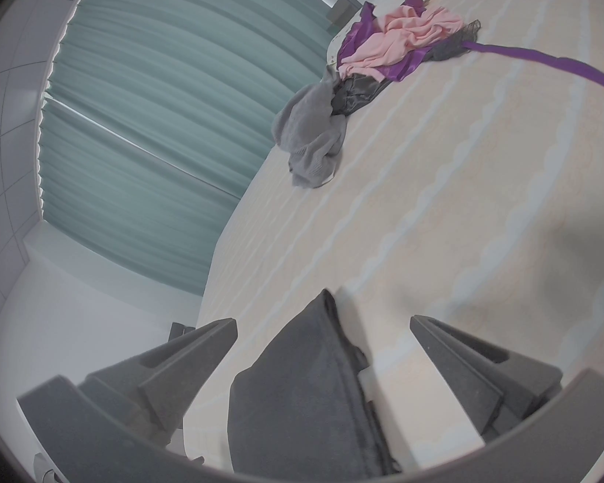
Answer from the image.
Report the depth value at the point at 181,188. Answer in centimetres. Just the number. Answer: 153.1
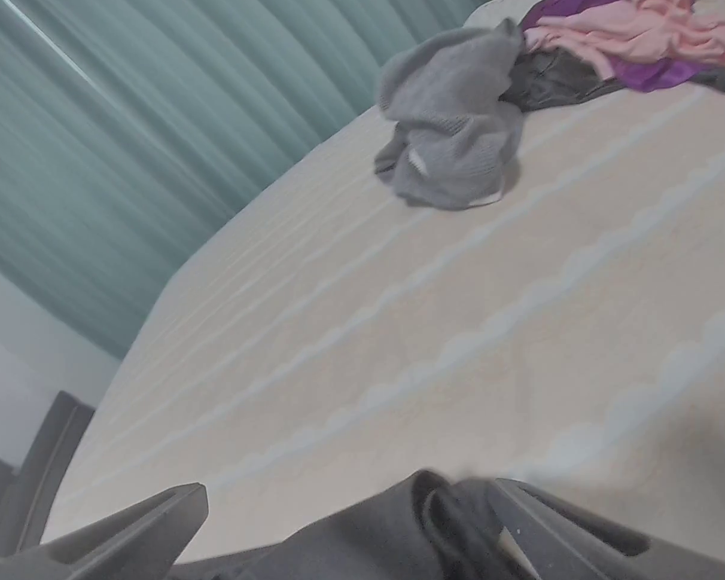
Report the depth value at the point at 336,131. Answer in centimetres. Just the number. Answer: 135.9
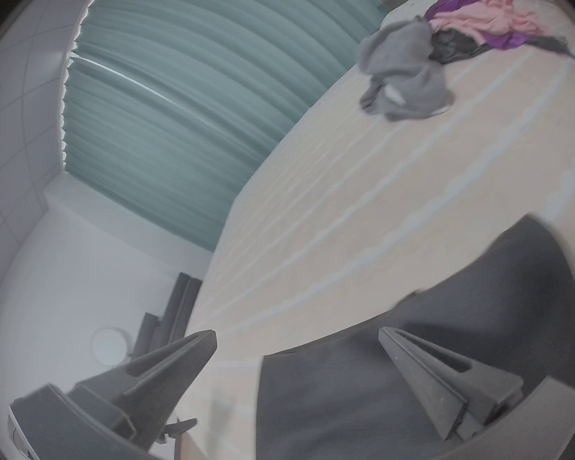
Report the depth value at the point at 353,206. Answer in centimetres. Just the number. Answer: 23.7
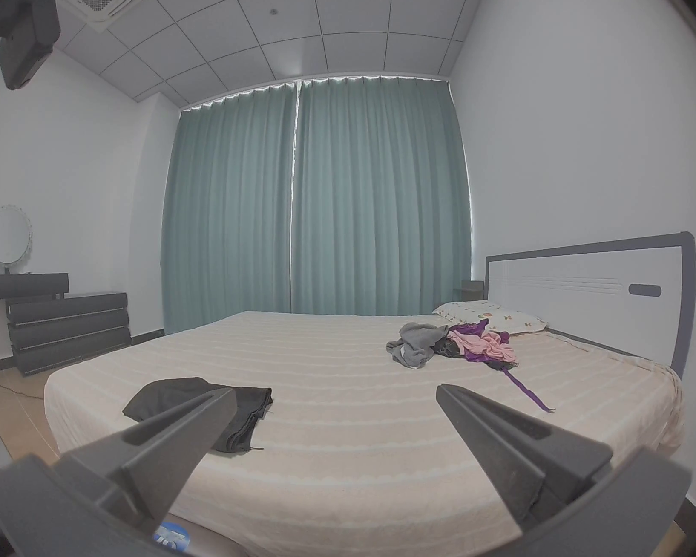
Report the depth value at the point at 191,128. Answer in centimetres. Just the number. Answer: 199.8
